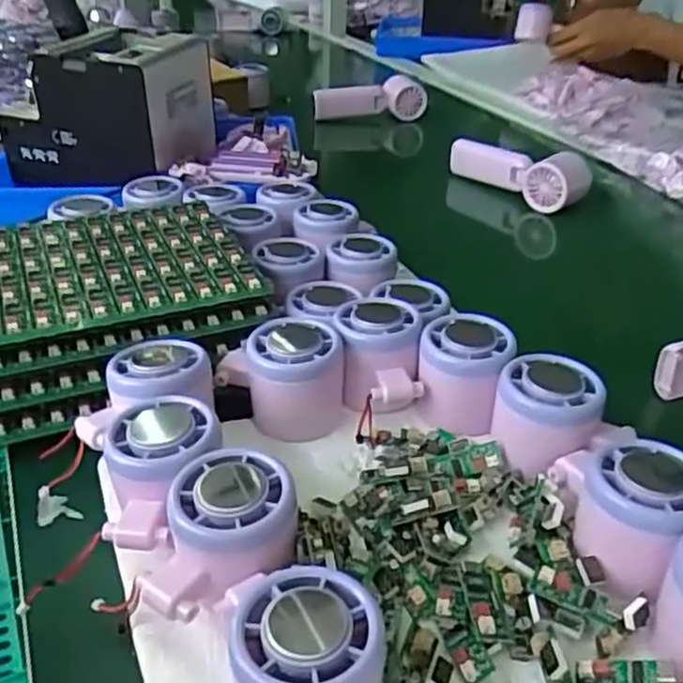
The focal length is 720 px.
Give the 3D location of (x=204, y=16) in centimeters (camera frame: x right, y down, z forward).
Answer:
(-42.9, -102.2, 227.0)

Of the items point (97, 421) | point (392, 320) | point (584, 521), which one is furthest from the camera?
point (392, 320)

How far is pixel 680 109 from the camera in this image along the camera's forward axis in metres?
1.062

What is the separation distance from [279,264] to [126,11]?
97.8 cm

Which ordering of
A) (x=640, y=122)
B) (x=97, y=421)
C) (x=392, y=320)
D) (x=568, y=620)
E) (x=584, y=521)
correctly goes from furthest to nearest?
1. (x=640, y=122)
2. (x=392, y=320)
3. (x=97, y=421)
4. (x=584, y=521)
5. (x=568, y=620)

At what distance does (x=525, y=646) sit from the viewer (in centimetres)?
30.9

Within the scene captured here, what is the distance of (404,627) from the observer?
315 millimetres

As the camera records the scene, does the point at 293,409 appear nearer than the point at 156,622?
No

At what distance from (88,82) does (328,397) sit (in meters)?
0.422

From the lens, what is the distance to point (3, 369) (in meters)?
0.413

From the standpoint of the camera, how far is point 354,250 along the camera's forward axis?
0.554 m

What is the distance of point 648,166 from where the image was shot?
0.839 metres

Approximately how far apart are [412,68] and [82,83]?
74.8cm

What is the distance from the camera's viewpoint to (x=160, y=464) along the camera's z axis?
33.2 cm

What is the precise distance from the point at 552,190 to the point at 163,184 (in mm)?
389

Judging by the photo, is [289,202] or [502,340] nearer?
[502,340]

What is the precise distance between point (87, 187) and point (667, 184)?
62.0 cm

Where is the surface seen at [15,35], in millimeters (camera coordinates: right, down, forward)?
(-538, -506, 1193)

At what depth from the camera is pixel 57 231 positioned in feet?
1.688

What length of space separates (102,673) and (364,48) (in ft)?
4.556

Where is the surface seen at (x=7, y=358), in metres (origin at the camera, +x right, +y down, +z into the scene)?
(-0.194, 0.010, 0.419)

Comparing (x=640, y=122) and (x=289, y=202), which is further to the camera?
(x=640, y=122)

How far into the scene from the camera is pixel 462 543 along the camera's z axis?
346 mm
